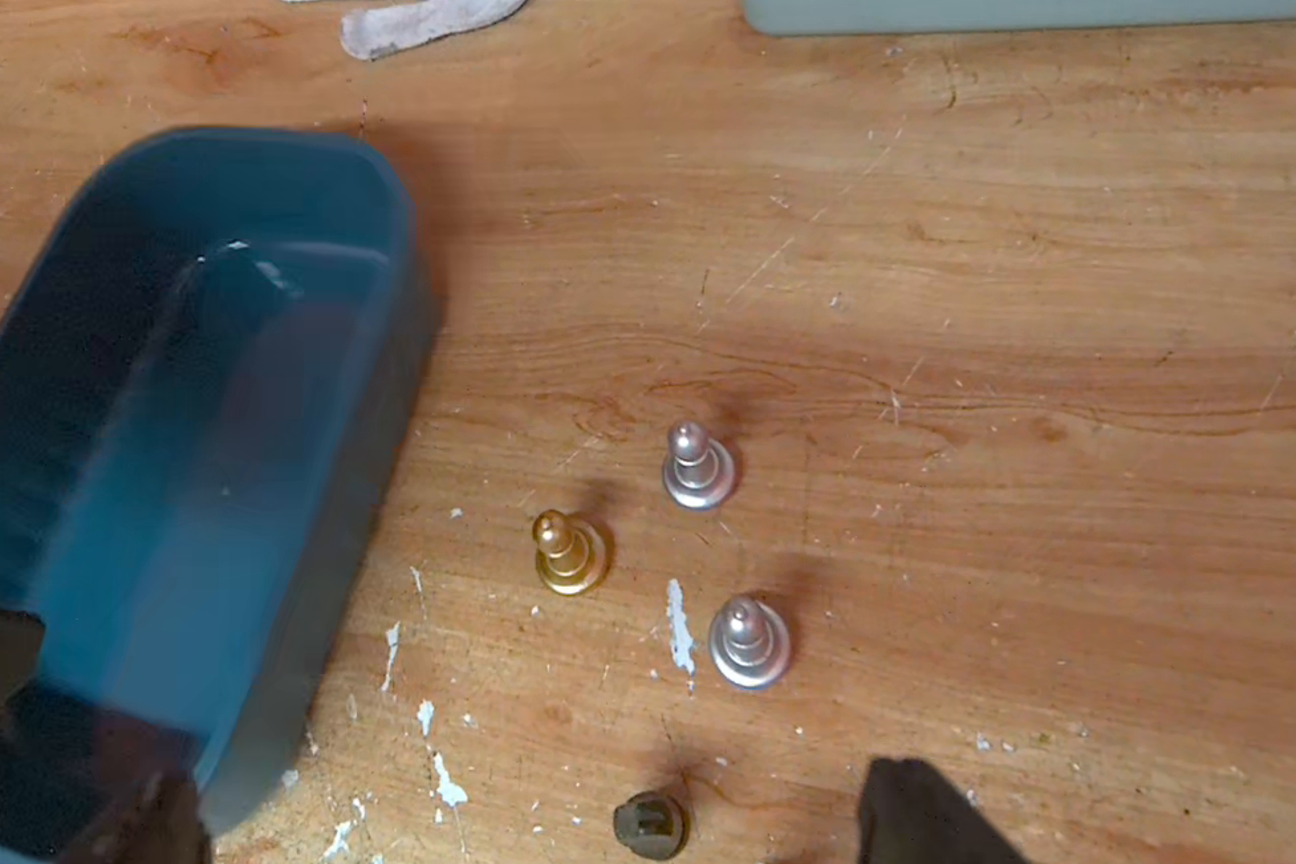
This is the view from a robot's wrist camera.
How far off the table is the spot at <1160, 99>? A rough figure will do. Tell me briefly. It's 0cm up.
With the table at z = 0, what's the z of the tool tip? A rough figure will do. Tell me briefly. The tips are 20cm up.
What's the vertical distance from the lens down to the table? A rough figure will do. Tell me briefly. The camera is at 31cm.
